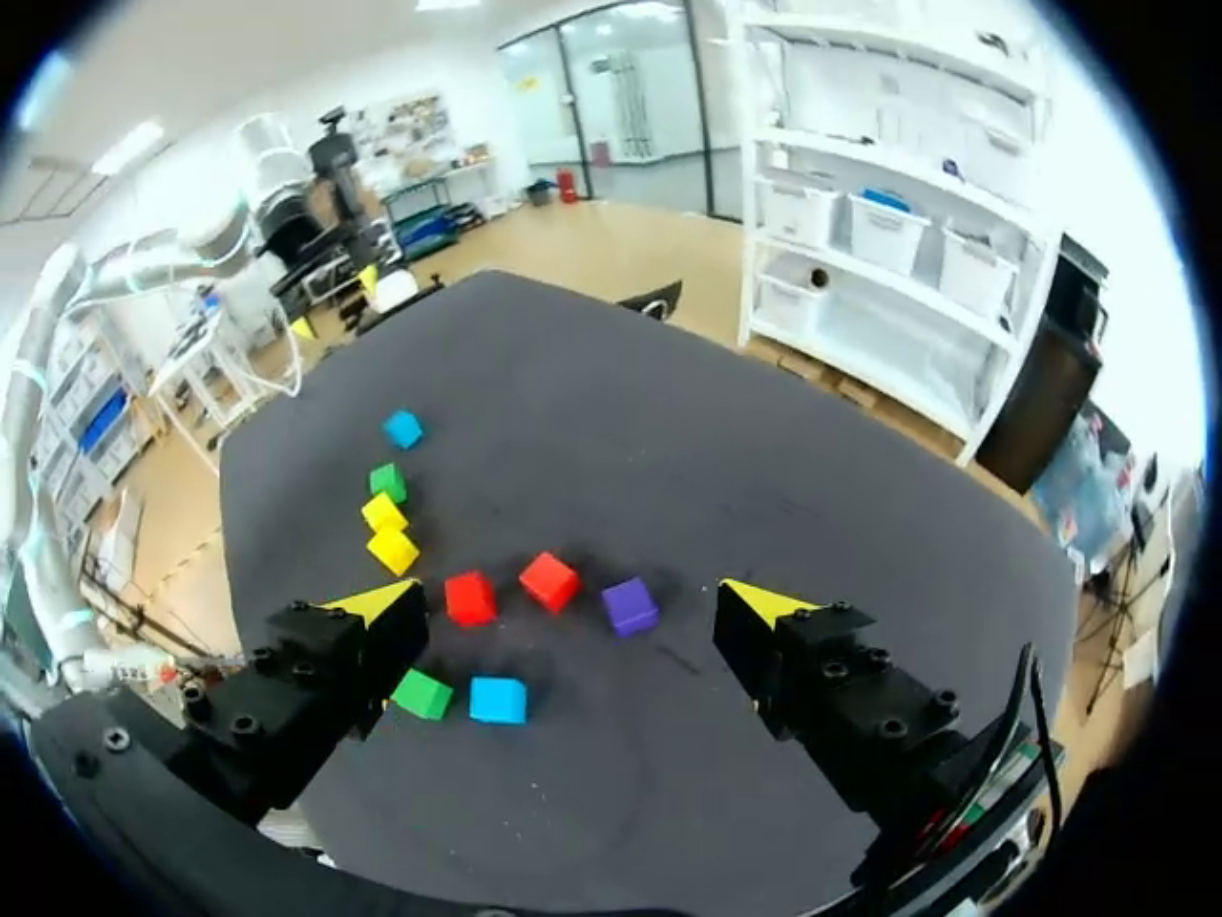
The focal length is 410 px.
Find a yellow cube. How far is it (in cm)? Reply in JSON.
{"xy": [388, 545], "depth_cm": 32.0}
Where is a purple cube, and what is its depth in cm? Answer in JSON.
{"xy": [631, 606], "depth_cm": 25.9}
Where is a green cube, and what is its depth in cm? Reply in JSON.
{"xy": [422, 696], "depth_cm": 22.5}
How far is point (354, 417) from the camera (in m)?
0.513
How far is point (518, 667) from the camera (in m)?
0.265
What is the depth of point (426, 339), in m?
0.635
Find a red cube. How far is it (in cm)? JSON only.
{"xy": [548, 581], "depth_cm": 28.1}
